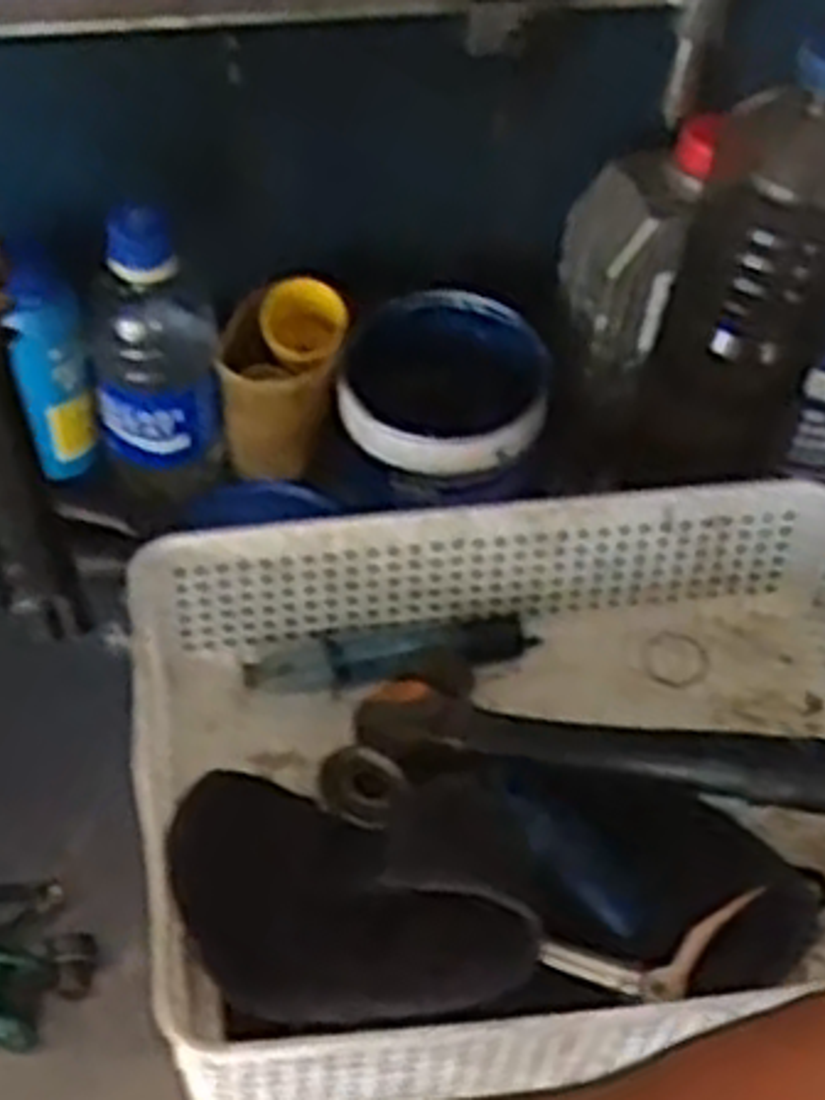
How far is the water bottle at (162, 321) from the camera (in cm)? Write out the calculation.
Edge pixels: (149, 205), (157, 471)
True size ≈ 12.8 cm
Size in pixels = √((157 - 149)² + (471 - 205)²) = 266 px
Focal length ≈ 1540 px
Distance = focal length · true size / size in pixels = 1540 · 12.8 / 266 = 74.1 cm
